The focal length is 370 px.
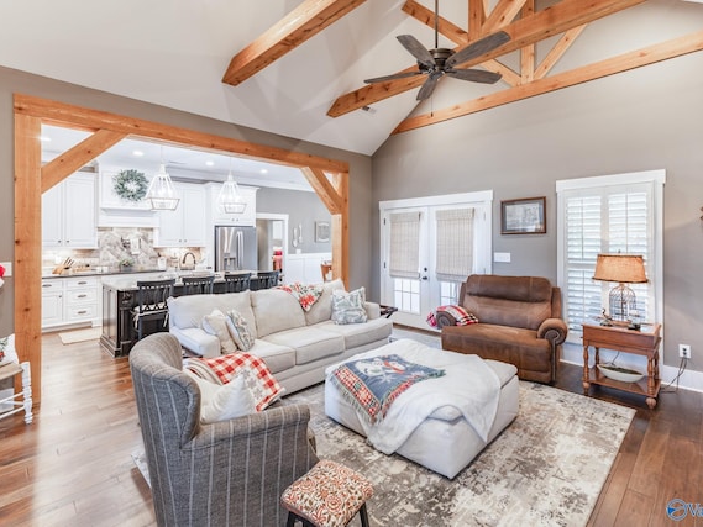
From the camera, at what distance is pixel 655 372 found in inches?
134

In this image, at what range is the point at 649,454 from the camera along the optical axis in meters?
2.59

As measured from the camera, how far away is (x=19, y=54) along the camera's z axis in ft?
10.2

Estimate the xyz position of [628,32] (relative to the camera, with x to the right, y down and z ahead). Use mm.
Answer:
(3080, -2571, 4117)

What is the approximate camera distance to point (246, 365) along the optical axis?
2989 millimetres

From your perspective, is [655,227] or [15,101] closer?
[15,101]

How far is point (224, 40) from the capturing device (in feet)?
12.2

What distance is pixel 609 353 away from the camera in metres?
4.24

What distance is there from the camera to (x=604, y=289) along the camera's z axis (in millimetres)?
4268

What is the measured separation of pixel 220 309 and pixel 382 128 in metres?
4.10

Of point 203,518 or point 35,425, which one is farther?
point 35,425

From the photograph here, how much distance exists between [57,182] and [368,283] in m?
4.68

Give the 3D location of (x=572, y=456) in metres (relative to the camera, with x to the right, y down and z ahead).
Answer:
(1.53, 1.34, 2.56)

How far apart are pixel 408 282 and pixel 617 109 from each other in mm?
3596

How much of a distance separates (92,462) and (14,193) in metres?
2.44

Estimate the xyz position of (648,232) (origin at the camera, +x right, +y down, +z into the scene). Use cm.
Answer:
(316, -33, 395)

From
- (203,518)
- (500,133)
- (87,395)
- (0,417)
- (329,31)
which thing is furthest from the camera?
(500,133)

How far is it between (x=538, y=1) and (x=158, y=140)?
16.9 feet

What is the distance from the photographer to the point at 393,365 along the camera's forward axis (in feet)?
9.65

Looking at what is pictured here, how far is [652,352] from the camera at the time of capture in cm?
332

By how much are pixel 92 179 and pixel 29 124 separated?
11.9ft

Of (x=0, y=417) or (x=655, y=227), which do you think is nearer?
(x=0, y=417)

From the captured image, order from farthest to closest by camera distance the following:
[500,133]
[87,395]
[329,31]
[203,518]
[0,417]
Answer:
[500,133], [329,31], [87,395], [0,417], [203,518]
